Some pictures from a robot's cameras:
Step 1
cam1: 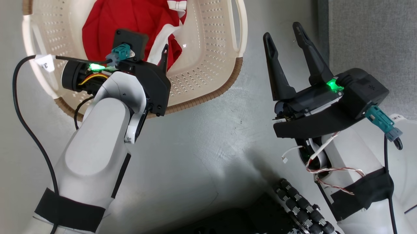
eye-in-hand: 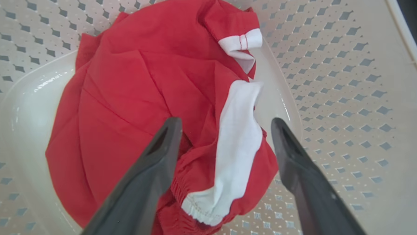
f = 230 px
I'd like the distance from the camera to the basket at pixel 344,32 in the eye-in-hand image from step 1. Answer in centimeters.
16.4
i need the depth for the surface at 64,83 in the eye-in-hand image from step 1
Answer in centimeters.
21.5
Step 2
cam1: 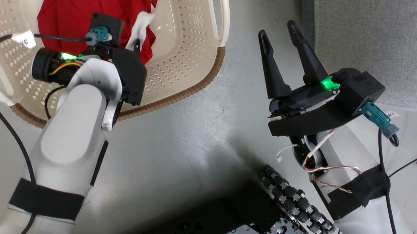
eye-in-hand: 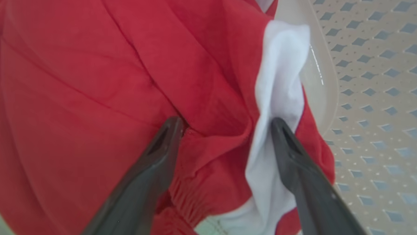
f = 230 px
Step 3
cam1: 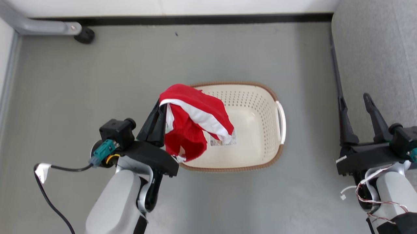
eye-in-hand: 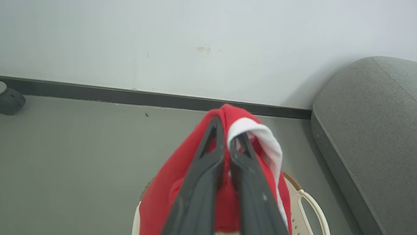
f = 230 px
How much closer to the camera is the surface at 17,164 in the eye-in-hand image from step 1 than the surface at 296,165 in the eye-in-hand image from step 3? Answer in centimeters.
47.1
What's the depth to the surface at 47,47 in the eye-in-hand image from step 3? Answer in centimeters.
51.3
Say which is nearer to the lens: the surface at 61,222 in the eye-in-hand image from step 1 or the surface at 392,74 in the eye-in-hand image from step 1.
surface at 392,74 in the eye-in-hand image from step 1
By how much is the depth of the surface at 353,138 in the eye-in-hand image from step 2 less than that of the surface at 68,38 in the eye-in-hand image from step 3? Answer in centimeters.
37.2
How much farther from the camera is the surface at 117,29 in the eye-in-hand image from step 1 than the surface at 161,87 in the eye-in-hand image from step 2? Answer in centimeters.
6.4
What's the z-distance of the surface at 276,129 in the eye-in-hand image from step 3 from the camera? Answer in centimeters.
74.1
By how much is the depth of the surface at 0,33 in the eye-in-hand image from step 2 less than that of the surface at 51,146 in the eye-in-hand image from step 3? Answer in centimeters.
40.1
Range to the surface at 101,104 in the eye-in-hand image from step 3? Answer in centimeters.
63.3
